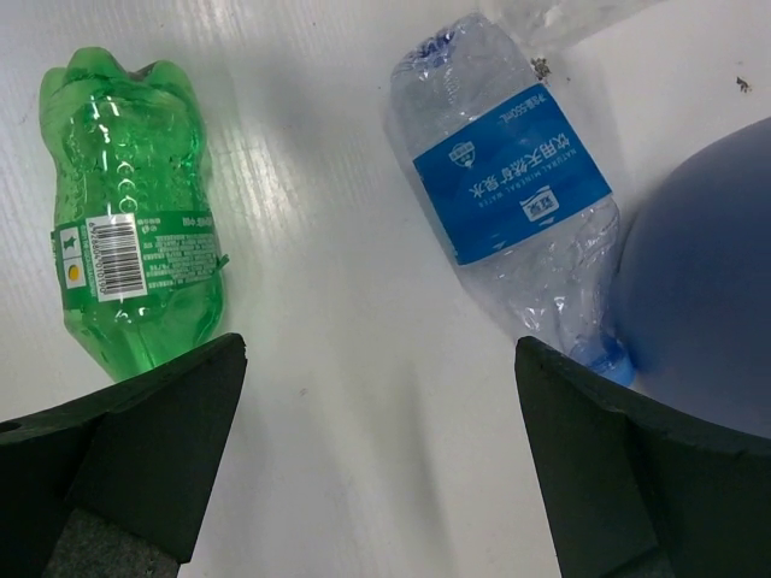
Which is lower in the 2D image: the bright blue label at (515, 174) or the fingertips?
In the 2D image, the fingertips appear lower than the bright blue label at (515, 174).
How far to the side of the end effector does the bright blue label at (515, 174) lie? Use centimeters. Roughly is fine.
6 cm to the right.
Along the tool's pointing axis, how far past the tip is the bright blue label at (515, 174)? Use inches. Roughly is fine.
4 in ahead.
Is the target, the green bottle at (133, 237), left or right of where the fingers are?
For the green bottle at (133, 237), it's left.
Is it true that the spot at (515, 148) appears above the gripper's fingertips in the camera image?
Yes.
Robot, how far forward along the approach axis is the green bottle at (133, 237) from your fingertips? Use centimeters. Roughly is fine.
Roughly 4 cm ahead of the tips.
